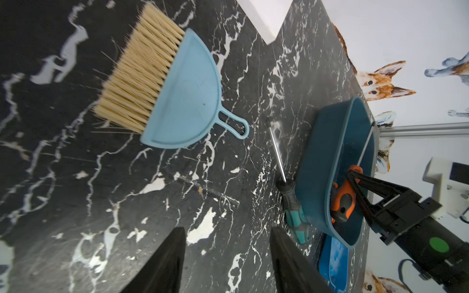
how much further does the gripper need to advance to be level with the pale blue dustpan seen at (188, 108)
10.9 centimetres
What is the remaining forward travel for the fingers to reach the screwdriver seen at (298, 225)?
11.1 centimetres
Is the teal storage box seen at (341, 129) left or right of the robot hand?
right
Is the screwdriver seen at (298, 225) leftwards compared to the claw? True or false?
false
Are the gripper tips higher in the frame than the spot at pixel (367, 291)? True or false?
true
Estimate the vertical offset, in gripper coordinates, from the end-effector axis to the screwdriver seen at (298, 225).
13.3 centimetres down
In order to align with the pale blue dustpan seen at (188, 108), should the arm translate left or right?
left
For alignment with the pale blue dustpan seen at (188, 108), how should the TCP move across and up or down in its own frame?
4.4 centimetres to the left and 4.1 centimetres up
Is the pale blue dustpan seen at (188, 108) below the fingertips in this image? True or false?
false
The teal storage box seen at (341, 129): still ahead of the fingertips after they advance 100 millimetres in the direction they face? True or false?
true
